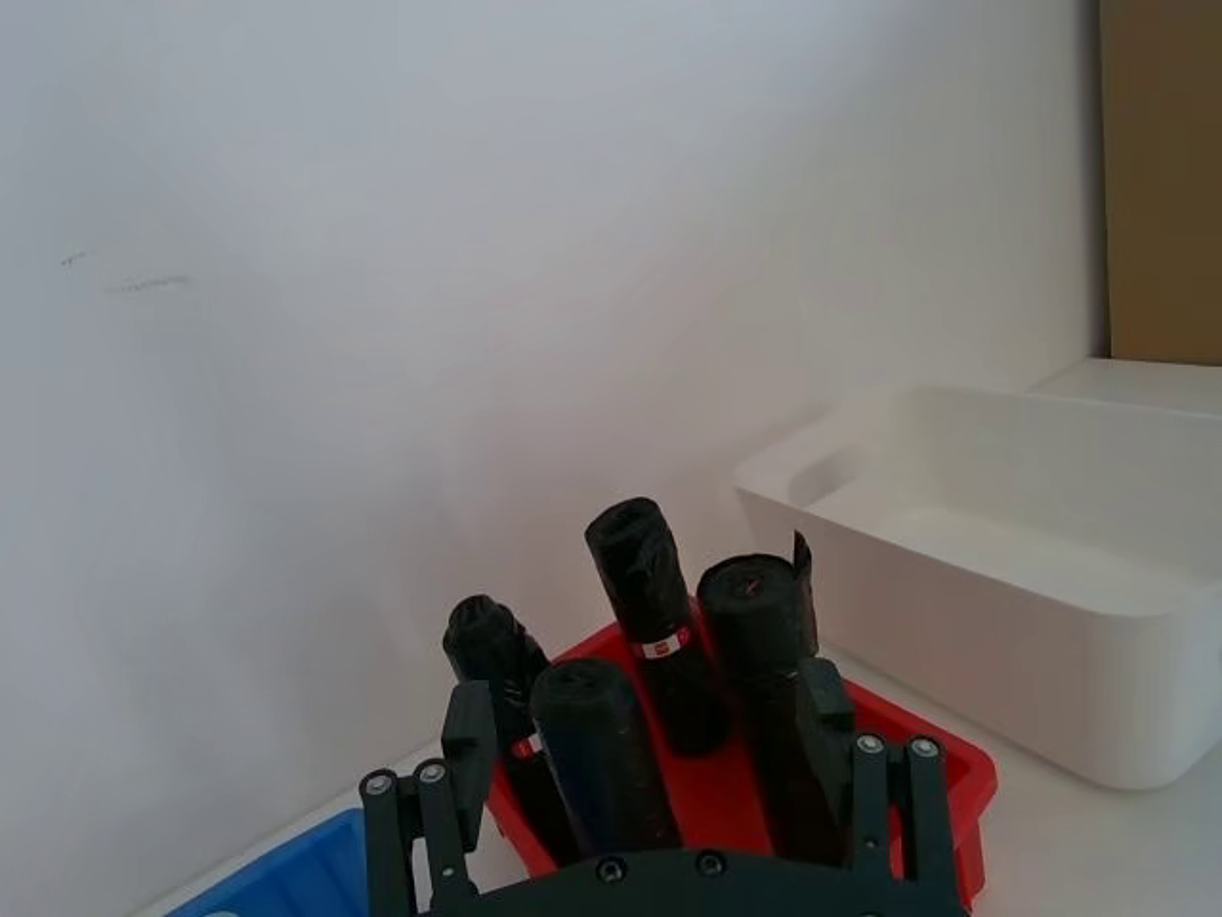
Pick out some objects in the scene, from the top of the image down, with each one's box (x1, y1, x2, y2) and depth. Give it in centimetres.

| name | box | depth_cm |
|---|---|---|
| brown cardboard box | [1100, 0, 1222, 365] | 66.8 |
| white plastic bin | [735, 388, 1222, 789] | 51.1 |
| black plastic bag roll | [584, 497, 729, 755] | 39.0 |
| black plastic bag roll | [697, 535, 844, 864] | 30.1 |
| black plastic bag roll | [443, 596, 580, 865] | 35.1 |
| red plastic bin | [489, 625, 997, 907] | 41.4 |
| black plastic bag roll | [531, 659, 682, 858] | 27.1 |
| blue plastic bin | [168, 810, 369, 917] | 38.5 |

